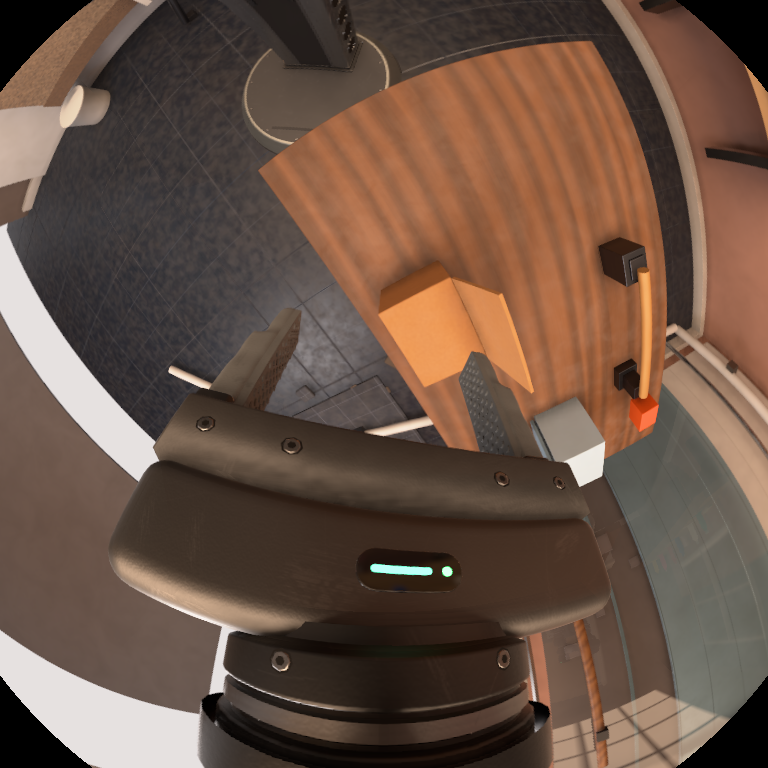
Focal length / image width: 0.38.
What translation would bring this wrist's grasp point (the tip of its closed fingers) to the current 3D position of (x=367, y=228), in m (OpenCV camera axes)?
(-0.024, -0.202, 0.223)

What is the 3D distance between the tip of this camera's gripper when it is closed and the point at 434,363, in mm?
248

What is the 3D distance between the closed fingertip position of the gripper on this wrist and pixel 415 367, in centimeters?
24.7

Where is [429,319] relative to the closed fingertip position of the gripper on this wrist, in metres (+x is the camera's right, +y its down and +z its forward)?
(0.056, -0.060, 0.201)

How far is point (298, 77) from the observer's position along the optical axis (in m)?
0.514

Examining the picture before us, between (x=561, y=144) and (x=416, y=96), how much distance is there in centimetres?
22.2

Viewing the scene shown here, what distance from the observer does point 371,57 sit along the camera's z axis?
0.479m

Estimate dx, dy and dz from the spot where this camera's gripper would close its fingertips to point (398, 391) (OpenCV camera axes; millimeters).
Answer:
(77, 60, 1406)

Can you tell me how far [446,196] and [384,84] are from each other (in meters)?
0.684

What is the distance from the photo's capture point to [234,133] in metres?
0.776

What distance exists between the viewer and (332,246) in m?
0.390

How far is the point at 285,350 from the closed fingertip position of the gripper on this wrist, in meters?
0.053

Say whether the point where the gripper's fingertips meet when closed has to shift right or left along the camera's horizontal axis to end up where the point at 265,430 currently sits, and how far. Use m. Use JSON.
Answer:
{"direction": "left", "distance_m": 0.027}

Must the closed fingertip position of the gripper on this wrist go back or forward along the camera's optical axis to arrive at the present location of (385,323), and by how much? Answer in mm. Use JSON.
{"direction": "forward", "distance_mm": 205}

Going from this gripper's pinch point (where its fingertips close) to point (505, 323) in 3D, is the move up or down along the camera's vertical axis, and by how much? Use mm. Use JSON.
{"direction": "up", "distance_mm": 38}

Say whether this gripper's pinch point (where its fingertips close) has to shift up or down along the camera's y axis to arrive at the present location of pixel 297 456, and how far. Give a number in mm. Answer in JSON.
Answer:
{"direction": "down", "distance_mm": 35}

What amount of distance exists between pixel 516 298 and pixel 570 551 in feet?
1.485

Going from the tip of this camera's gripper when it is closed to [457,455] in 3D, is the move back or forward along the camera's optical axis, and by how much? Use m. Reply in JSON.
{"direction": "back", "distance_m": 0.083}

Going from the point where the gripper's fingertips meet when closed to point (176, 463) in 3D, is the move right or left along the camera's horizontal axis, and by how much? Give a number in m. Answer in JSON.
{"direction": "left", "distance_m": 0.043}

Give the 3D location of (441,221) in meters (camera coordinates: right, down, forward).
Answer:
(0.082, -0.231, 0.364)
